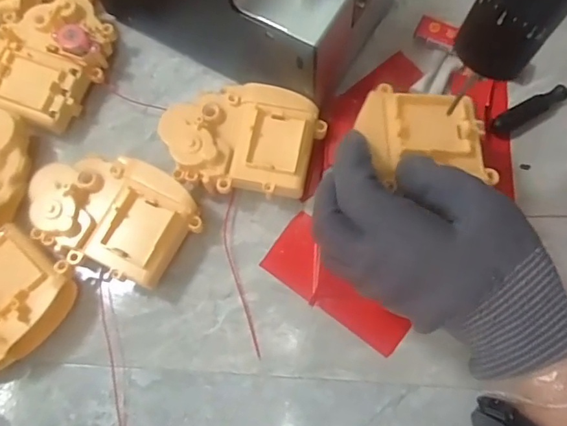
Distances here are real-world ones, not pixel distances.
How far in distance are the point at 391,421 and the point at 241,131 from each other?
0.202 meters

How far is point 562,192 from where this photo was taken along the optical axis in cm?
33.7

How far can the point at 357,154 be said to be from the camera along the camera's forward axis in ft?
0.815

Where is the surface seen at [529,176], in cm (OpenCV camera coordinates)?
(16.7, -2.5, 34.3)

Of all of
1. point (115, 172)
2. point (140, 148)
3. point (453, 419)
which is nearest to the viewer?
point (453, 419)

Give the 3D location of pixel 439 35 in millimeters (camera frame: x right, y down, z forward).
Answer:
(112, -127, 368)

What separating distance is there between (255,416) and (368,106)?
19.3cm

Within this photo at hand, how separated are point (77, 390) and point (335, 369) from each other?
0.160m

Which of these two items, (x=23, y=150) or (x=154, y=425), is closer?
(x=154, y=425)

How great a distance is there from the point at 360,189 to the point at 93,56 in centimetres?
23.7

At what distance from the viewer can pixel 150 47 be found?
1.293 ft

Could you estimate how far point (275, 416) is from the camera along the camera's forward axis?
0.300m

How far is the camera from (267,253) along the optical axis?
0.334 metres

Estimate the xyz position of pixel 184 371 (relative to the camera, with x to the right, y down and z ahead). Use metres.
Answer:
(-0.061, 0.098, 0.313)

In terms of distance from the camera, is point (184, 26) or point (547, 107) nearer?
point (547, 107)

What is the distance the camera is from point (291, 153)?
1.065 ft

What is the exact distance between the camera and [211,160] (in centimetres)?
31.8

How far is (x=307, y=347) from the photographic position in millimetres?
313

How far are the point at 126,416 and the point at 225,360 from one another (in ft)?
0.223

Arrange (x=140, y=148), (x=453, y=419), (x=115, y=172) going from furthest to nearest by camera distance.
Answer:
(x=140, y=148) → (x=115, y=172) → (x=453, y=419)

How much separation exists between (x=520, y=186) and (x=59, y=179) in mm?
300

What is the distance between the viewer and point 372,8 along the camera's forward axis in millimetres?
369

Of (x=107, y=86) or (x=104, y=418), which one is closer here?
(x=104, y=418)
